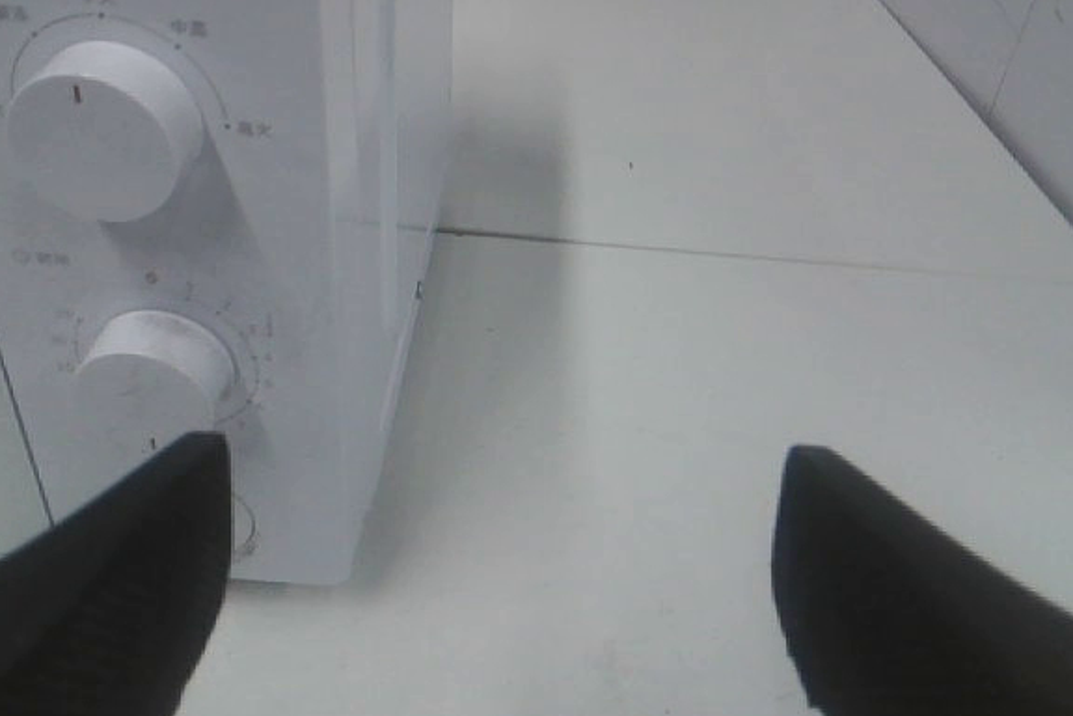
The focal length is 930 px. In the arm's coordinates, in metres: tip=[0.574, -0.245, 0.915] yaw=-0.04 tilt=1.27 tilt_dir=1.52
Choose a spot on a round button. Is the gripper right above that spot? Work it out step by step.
Round button: at (107, 127)
Spot straight below the gripper: below the picture
Gap right in the picture ~ -0.084 m
Gap up in the picture ~ 0.099 m
Picture right, in the arm's axes = (cos(yaw), sin(yaw)) = (cos(-0.04), sin(-0.04)) = (0.999, -0.040)
Picture up, in the arm's axes = (-sin(yaw), cos(yaw)) = (0.040, 0.999)
Move = gap right * picture right + gap up * picture up = -0.084 * (0.999, -0.040) + 0.099 * (0.040, 0.999) = (-0.080, 0.102) m
New position = tip + move = (0.574, -0.245) + (-0.080, 0.102) = (0.494, -0.143) m
Length of the move = sqrt((-0.080)**2 + 0.102**2) = 0.130 m
Lined up (within 0.02 m)? 0.130 >= 0.02, so no
